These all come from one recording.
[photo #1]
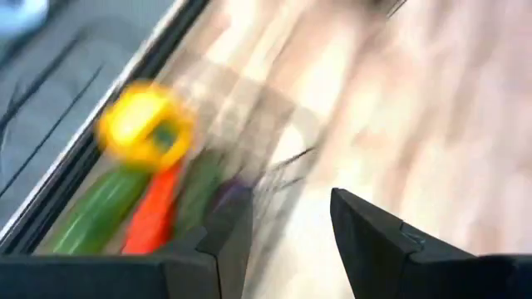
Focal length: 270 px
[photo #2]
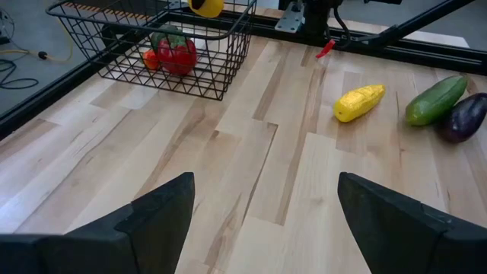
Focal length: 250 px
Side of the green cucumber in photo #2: right.
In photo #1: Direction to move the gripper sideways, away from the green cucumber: right.
